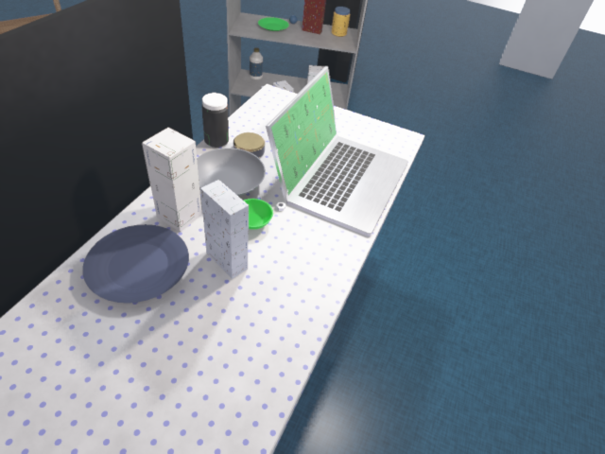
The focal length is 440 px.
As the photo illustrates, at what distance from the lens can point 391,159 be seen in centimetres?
121.8

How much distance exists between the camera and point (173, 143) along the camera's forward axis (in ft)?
2.827

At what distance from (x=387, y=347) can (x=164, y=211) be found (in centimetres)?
108.1

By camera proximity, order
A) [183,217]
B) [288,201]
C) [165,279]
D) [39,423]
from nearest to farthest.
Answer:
[39,423] → [165,279] → [183,217] → [288,201]

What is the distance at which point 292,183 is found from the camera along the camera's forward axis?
3.514ft

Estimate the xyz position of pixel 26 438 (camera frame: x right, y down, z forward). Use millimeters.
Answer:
(-411, 315, 664)

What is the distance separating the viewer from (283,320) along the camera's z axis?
2.780 feet

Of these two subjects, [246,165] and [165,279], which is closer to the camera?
[165,279]

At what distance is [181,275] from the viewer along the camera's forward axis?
0.874 m

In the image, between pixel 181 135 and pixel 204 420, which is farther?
pixel 181 135

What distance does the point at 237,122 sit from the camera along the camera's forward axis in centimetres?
129.1

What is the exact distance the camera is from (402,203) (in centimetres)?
228.0

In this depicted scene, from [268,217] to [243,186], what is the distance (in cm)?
13.0

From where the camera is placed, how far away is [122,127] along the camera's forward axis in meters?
1.386

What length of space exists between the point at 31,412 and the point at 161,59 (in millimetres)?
1116

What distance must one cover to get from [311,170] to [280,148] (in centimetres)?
17.2

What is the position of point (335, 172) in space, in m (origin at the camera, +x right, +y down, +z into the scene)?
(0.084, -0.141, 1.152)

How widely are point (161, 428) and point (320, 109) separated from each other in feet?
2.675

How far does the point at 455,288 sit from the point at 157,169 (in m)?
1.465

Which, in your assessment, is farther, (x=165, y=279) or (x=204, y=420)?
(x=165, y=279)

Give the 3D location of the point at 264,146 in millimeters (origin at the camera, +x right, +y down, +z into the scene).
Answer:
(-101, -213, 1174)

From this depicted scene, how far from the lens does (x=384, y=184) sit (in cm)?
113.8

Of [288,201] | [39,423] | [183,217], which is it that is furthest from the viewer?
[288,201]
